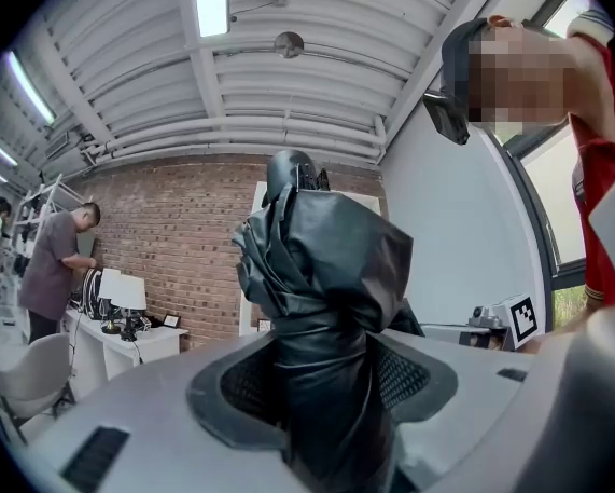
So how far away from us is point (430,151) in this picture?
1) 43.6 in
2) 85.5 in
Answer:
1
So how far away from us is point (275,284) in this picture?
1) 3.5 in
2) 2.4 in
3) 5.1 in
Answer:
1
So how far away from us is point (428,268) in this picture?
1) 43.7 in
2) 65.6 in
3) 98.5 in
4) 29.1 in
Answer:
1
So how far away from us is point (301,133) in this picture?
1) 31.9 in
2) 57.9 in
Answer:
2
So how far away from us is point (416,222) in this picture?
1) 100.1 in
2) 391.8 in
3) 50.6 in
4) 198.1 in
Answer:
3
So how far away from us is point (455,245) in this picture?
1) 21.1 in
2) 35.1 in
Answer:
2
